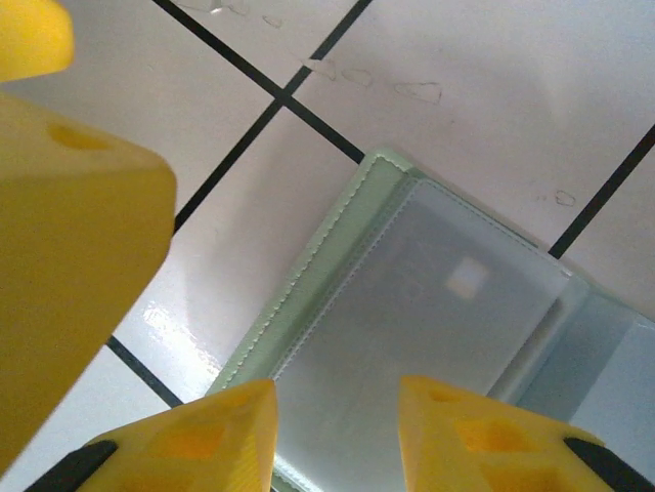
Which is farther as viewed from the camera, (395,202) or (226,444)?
(395,202)

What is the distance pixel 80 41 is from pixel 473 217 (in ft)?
0.49

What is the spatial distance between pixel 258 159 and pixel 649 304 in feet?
0.42

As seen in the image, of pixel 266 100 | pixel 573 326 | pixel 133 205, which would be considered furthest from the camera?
pixel 266 100

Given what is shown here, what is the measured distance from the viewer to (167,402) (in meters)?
0.13

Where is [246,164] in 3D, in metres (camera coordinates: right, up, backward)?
(-0.027, 0.029, -0.135)

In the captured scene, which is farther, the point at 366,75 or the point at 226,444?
the point at 366,75

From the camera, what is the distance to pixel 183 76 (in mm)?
139

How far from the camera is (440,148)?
0.425ft

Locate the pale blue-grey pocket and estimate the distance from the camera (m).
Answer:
(440,297), 0.117 m

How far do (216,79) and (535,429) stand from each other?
13.5cm

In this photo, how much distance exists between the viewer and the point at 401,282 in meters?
0.12

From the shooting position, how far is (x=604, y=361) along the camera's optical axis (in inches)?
4.42

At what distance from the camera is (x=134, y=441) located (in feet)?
0.21

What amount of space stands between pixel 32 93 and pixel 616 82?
0.20 metres

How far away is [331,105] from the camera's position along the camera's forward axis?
13.4 centimetres

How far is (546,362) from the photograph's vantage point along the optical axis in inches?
4.45

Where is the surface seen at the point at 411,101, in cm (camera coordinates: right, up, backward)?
(2.8, 4.8, -13.2)
